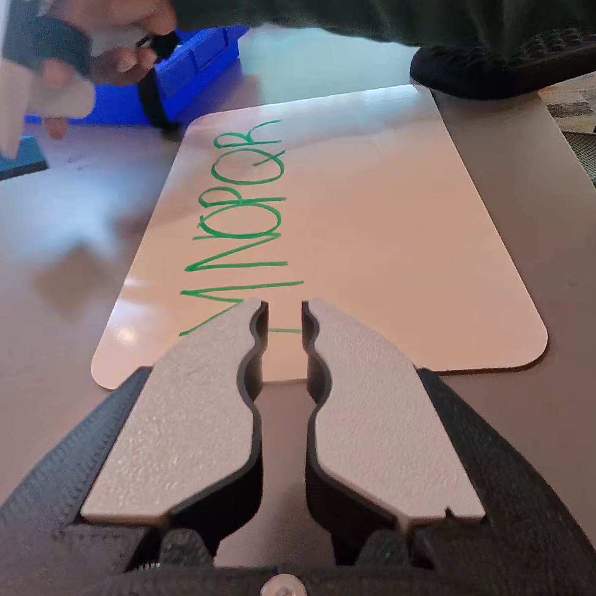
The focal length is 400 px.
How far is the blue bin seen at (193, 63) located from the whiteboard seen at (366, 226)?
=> ~0.297 metres.
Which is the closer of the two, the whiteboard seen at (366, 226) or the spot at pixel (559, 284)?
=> The spot at pixel (559, 284).
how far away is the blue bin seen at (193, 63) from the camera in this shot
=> ~0.427 metres.
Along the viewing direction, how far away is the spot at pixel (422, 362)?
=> ~0.186 metres.
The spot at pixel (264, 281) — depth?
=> ~0.239 metres.
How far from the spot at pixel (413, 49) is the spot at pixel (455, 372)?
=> ~0.420 metres.
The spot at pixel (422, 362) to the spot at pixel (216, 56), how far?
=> ~0.434 metres.
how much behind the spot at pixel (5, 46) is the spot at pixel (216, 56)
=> ~0.230 metres.
